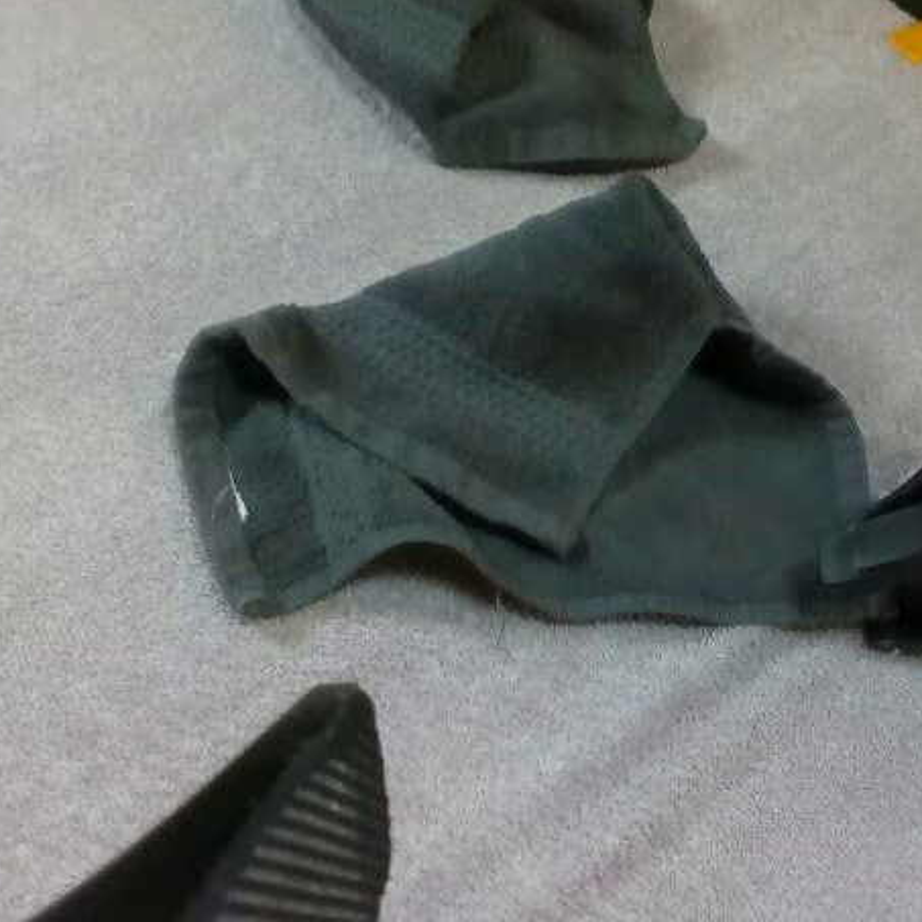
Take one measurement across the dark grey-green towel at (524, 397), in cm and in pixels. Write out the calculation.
Physical span ≈ 27.0 cm
Edges: (175, 392), (843, 403)
Apparent span = √((843 - 175)² + (403 - 392)²) = 668 px
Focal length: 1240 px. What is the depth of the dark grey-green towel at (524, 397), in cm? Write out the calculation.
Depth = focal length · physical span / apparent span = 1240 · 27.0 / 668 = 50.1 cm
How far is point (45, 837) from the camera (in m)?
0.382
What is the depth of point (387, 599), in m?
0.449
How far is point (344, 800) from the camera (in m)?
0.096
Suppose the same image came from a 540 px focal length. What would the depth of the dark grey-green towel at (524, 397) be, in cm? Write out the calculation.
Depth = focal length · physical span / apparent span = 540 · 27.0 / 668 = 21.8 cm
